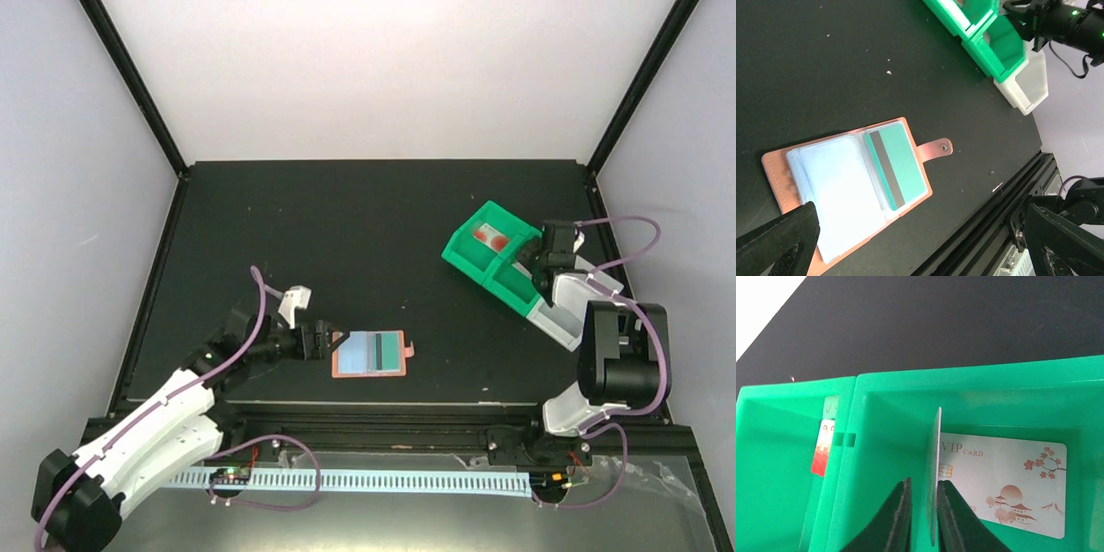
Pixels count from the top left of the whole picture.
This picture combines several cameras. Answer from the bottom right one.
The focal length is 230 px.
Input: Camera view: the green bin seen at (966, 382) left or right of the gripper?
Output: right
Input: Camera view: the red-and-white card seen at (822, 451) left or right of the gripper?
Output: left
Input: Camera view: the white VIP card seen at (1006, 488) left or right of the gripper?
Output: right
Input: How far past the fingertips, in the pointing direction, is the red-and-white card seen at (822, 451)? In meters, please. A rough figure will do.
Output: 0.11 meters
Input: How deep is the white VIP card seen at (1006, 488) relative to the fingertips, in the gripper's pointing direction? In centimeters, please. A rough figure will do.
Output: 4 centimeters
